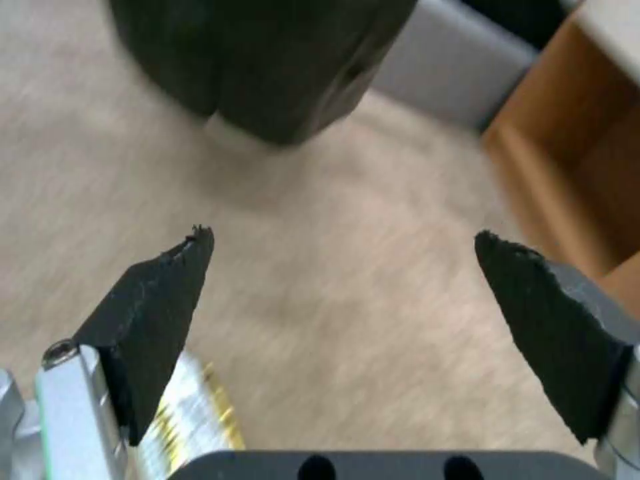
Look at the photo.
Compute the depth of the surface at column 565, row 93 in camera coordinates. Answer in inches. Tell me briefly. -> The camera is 29.7 in from the surface at column 565, row 93.
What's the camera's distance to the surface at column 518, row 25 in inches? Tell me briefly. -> It's roughly 28.1 in from the lens.
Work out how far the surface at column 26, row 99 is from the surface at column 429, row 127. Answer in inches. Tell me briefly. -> Roughly 27.5 in.
